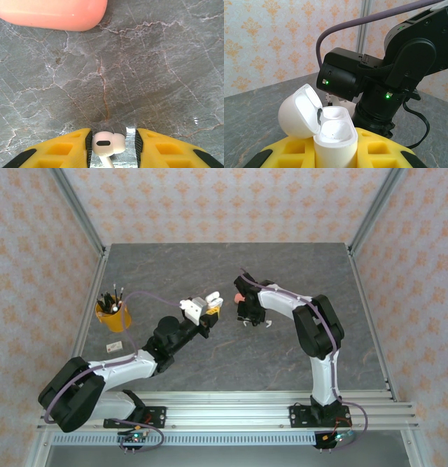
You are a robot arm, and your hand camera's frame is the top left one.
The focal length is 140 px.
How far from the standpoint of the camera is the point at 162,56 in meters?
0.076

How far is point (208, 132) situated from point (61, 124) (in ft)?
0.323

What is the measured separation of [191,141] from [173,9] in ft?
0.268

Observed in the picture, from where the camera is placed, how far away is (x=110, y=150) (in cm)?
8.4

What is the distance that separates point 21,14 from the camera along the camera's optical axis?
63 mm

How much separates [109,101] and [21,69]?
0.063m

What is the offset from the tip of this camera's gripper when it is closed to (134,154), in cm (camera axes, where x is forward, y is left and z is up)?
(0.4, -1.5, -1.6)

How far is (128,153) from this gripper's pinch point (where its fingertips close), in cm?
2.0

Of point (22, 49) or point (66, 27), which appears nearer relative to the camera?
point (66, 27)

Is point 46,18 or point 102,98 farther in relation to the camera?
point 102,98

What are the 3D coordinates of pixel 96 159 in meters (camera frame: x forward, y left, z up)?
(0.104, 0.013, -0.059)

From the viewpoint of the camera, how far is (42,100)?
0.095m

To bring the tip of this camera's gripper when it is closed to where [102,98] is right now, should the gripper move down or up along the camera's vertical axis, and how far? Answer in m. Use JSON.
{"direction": "up", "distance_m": 0.025}

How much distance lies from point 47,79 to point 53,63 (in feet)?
0.039

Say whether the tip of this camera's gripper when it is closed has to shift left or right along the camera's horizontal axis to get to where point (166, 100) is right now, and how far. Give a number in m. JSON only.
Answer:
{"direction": "right", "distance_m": 0.032}

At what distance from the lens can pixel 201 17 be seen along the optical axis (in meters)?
0.068

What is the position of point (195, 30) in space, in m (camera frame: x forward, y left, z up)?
(0.070, -0.043, 0.027)

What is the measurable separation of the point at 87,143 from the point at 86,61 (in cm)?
4.9

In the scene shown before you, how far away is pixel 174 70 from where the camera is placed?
7.7 cm

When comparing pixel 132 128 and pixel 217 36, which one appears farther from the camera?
pixel 132 128

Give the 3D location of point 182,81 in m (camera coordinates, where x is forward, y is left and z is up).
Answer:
(0.079, -0.040, 0.001)

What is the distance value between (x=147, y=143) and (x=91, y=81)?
48mm

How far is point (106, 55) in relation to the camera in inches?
3.16

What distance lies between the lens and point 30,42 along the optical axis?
0.084 meters

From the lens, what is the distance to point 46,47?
84mm
